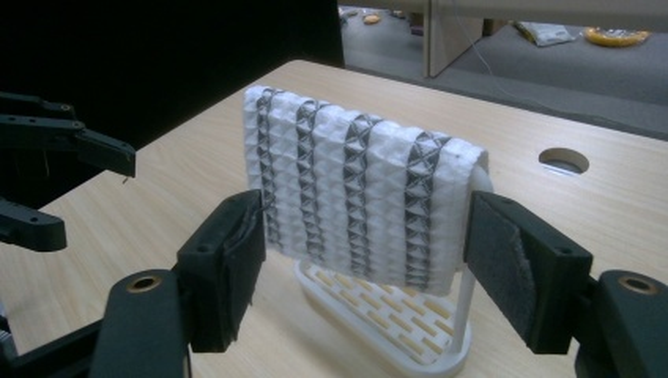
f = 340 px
Question: Work out which of the surface at (204, 79) and the surface at (653, 167) is closer to the camera.
Answer: The surface at (653, 167).

Question: Next, the distance between the surface at (590, 82) and the surface at (271, 51).
Answer: 4.7 ft.

Question: Identify the one closer to the camera: the surface at (580, 320) or the surface at (440, 68).
Answer: The surface at (580, 320).

Question: i need the depth for the surface at (330, 84)
Answer: 2.0 ft.

Question: How far into the scene is the surface at (590, 82), counting from the camera?
Answer: 5.1 ft.

Question: Compute the norm of the vector from the surface at (653, 167) to the surface at (204, 79).
Answer: 4.2 ft.

Question: I want to know how far the surface at (271, 51) is from the camera.
Answer: 4.8 ft.

Question: Measure the straight-line distance from the surface at (580, 320) to the surface at (440, 68).
Answer: 6.4 ft.

